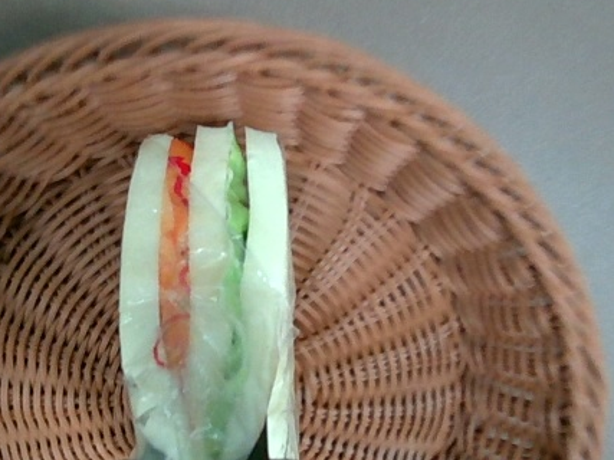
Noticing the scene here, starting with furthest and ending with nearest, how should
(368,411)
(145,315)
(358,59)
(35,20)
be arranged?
(368,411), (35,20), (358,59), (145,315)

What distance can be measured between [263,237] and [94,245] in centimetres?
10.5

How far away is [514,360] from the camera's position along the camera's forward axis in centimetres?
22.3

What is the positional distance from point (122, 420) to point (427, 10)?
214 mm

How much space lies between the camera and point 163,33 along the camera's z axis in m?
0.172

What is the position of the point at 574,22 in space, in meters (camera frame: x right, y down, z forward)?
(0.111, -0.087, 0.233)

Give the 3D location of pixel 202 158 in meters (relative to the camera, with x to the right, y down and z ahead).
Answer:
(-0.031, -0.021, 0.161)

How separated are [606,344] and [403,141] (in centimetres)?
15.2

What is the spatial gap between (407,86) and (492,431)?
0.149 m

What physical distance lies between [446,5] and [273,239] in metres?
0.138

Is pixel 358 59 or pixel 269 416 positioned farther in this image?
pixel 358 59

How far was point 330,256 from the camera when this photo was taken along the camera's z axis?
229 millimetres

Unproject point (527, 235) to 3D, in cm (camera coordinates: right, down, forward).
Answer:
(7.4, 0.2, 19.1)

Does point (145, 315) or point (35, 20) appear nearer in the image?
point (145, 315)

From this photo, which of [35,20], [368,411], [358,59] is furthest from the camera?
[368,411]

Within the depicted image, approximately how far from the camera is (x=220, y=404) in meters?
0.129

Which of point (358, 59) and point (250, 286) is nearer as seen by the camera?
point (250, 286)

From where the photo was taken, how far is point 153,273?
142 mm

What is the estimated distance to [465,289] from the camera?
231mm

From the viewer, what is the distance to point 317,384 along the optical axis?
0.236m

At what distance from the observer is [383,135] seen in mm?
195

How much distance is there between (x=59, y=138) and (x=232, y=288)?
0.102 metres

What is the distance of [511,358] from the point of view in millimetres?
223
